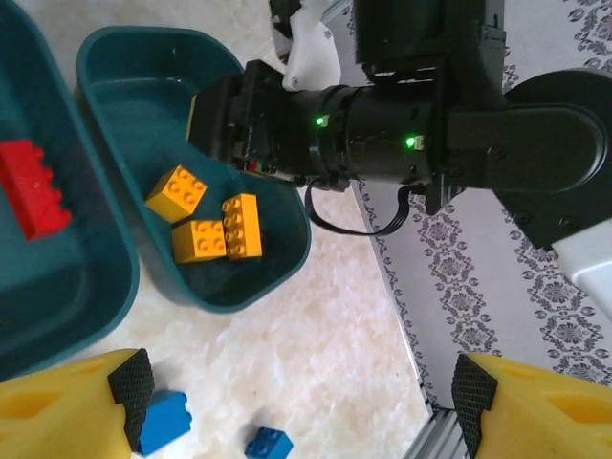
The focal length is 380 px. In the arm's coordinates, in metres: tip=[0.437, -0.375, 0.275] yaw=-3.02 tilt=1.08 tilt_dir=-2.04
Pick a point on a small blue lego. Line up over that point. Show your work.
Small blue lego: pixel (271, 444)
Where the gripper would land: (40, 372)
Gap right in the picture ≈ 0.191 m
Gap up in the picture ≈ -0.060 m
Picture right, in the arm's axes = (cos(yaw), sin(yaw)) = (cos(-3.02), sin(-3.02)) = (-0.993, -0.121)
Picture up, in the arm's axes = (-sin(yaw), cos(yaw)) = (0.121, -0.993)
Move = gap right × picture right + gap up × picture up = 0.191 × (-0.993, -0.121) + (-0.060) × (0.121, -0.993) = (-0.197, 0.036) m
Target = tip + move = (0.437, -0.375) + (-0.197, 0.036) = (0.240, -0.339) m
Length of the move = √((-0.197)² + 0.036²) = 0.200 m
Lined up before the move (within 0.02 m)? 0.200 ≥ 0.02, so no
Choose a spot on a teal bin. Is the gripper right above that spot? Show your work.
Teal bin: pixel (69, 284)
Where the gripper would land: (40, 372)
Gap right in the picture ≈ 0.005 m
Gap up in the picture ≈ 0.063 m
Picture right, in the arm's axes = (cos(yaw), sin(yaw)) = (cos(-3.02), sin(-3.02)) = (-0.993, -0.121)
Picture up, in the arm's axes = (-sin(yaw), cos(yaw)) = (0.121, -0.993)
Move = gap right × picture right + gap up × picture up = 0.005 × (-0.993, -0.121) + 0.063 × (0.121, -0.993) = (0.003, -0.063) m
Target = tip + move = (0.437, -0.375) + (0.003, -0.063) = (0.440, -0.438) m
Length of the move = √(0.003² + (-0.063)²) = 0.063 m
Lined up (within 0.02 m)? 0.063 ≥ 0.02, so no
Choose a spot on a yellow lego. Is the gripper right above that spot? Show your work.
Yellow lego: pixel (177, 193)
Where the gripper would land: (40, 372)
Gap right in the picture ≈ 0.059 m
Gap up in the picture ≈ 0.143 m
Picture right, in the arm's axes = (cos(yaw), sin(yaw)) = (cos(-3.02), sin(-3.02)) = (-0.993, -0.121)
Picture up, in the arm's axes = (-sin(yaw), cos(yaw)) = (0.121, -0.993)
Move = gap right × picture right + gap up × picture up = 0.059 × (-0.993, -0.121) + 0.143 × (0.121, -0.993) = (-0.041, -0.149) m
Target = tip + move = (0.437, -0.375) + (-0.041, -0.149) = (0.396, -0.524) m
Length of the move = √((-0.041)² + (-0.149)²) = 0.155 m
Lined up (within 0.02 m)? 0.155 ≥ 0.02, so no
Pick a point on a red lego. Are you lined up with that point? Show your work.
Red lego: pixel (34, 200)
Where the gripper would land: (40, 372)
Gap right in the picture ≈ -0.035 m
Gap up in the picture ≈ 0.108 m
Picture right, in the arm's axes = (cos(yaw), sin(yaw)) = (cos(-3.02), sin(-3.02)) = (-0.993, -0.121)
Picture up, in the arm's axes = (-sin(yaw), cos(yaw)) = (0.121, -0.993)
Move = gap right × picture right + gap up × picture up = -0.035 × (-0.993, -0.121) + 0.108 × (0.121, -0.993) = (0.048, -0.103) m
Target = tip + move = (0.437, -0.375) + (0.048, -0.103) = (0.485, -0.478) m
Length of the move = √(0.048² + (-0.103)²) = 0.114 m
Lined up (within 0.02 m)? 0.114 ≥ 0.02, so no
